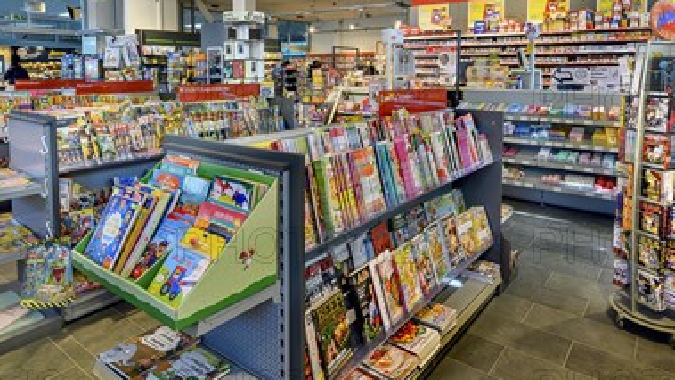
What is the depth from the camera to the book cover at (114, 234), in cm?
162.2
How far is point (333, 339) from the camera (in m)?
1.930
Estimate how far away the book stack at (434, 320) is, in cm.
283.6
